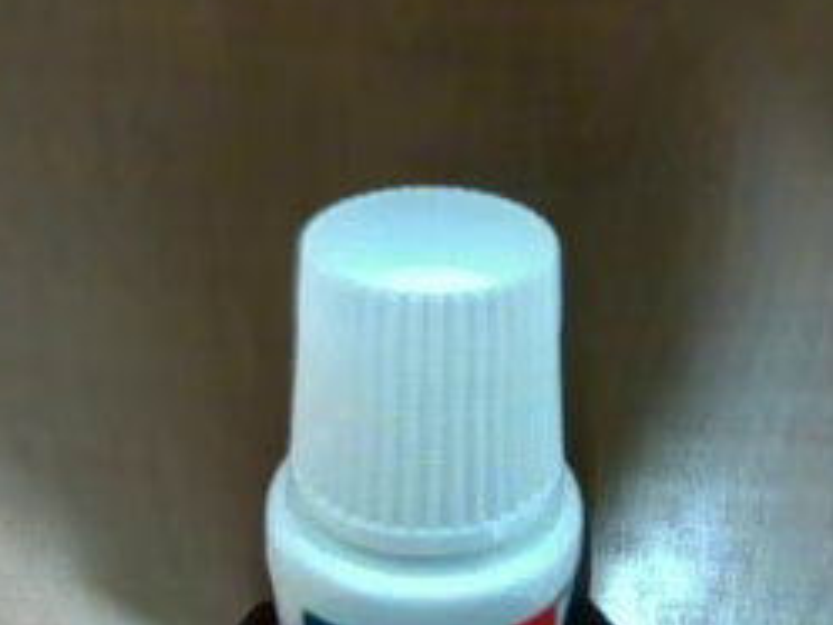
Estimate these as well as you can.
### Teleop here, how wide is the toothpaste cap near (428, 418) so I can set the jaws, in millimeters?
My estimate is 17 mm.

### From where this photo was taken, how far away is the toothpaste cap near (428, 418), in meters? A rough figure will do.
0.07 m, roughly.

